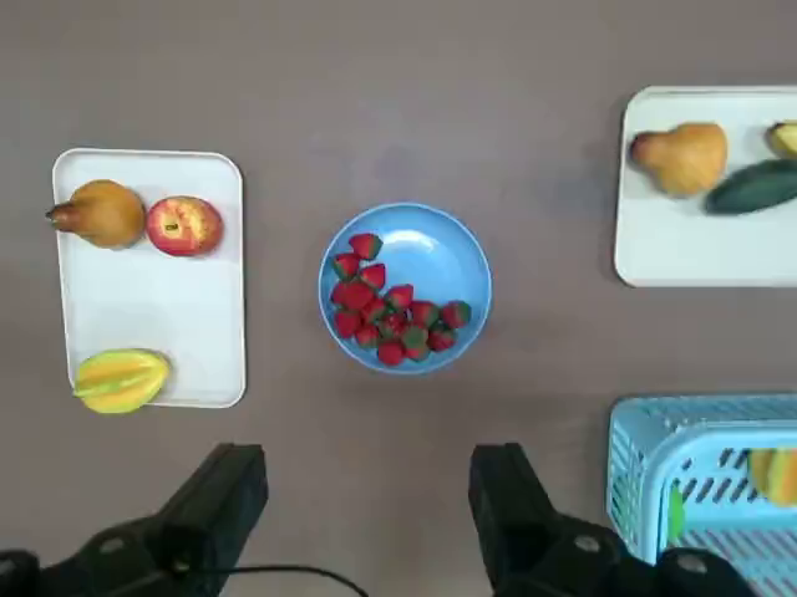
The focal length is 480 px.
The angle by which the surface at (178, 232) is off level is 3°.
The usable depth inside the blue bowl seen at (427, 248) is 2.1 cm.
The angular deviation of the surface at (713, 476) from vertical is 90°.
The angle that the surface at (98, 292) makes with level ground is 0°.
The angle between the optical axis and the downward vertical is 9°.
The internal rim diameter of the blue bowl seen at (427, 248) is 18.9 cm.
